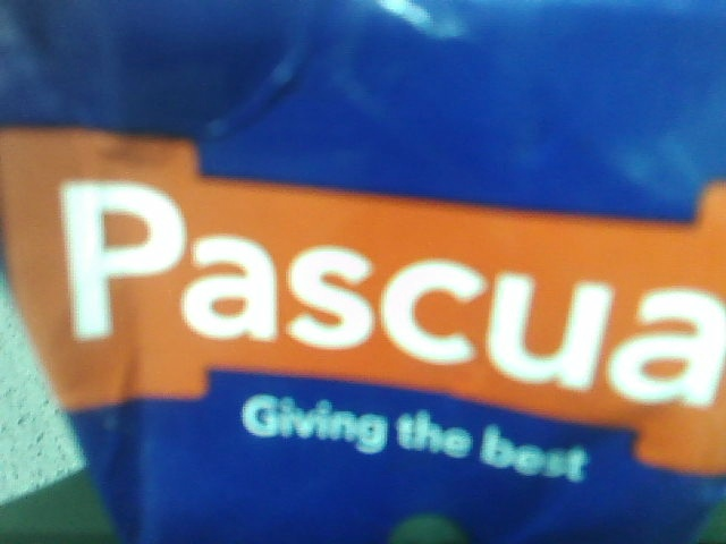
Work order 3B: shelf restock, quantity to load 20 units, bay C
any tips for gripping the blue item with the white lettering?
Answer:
Grip it gently and evenly, since the shiny wrinkled surface looks flexible and could slip or crush.
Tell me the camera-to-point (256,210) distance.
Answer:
Looks like 37 millimeters.
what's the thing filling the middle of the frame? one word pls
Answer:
Package
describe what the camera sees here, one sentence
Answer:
A blurry close-up of a shiny blue package with an orange banner reading "Pascua", cut off at the right edge, and "Giving the best" in smaller white text below.
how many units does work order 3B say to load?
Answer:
Work order 3B says to load 20 units.
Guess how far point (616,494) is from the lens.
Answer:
Estimated at 38 millimeters.
